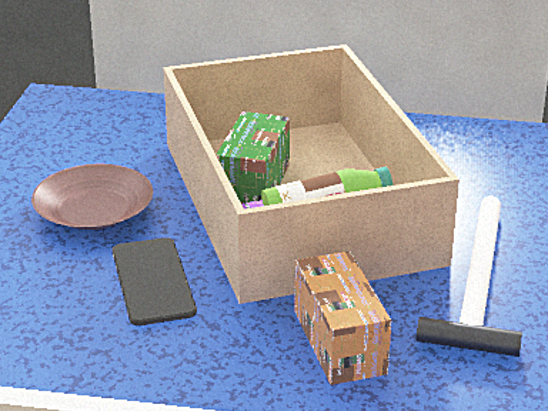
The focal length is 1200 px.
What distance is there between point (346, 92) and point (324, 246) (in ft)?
1.255

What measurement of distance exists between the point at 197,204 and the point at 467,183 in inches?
14.15

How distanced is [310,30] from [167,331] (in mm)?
902

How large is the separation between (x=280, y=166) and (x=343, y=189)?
0.699ft

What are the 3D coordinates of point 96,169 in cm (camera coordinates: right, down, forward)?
(-23.3, -4.8, 156.7)

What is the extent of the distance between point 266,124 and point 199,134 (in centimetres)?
13.8

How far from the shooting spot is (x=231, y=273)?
1370 mm

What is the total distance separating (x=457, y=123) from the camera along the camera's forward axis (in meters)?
1.719

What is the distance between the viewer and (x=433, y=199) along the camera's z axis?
4.455 ft

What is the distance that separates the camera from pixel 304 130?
5.555 feet

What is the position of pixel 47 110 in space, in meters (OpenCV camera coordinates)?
(-0.331, -0.139, 1.749)

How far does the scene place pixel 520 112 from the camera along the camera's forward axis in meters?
2.095

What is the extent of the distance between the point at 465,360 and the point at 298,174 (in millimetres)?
415

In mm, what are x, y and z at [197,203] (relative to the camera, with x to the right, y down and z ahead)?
(-96, -3, 1508)

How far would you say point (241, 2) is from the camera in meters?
2.069

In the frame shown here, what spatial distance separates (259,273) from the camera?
4.397ft

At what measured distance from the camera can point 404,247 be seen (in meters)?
1.383

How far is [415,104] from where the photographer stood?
2120mm
